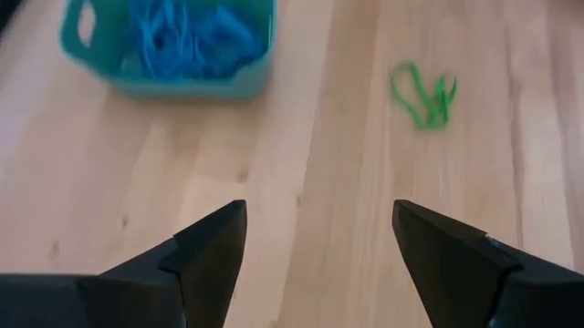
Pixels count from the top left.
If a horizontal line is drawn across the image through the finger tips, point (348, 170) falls above it.
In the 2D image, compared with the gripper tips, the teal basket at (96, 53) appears higher.
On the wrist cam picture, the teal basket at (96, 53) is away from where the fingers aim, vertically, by 6cm up.
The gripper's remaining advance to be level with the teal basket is 16cm.
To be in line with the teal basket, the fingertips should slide 17cm left.
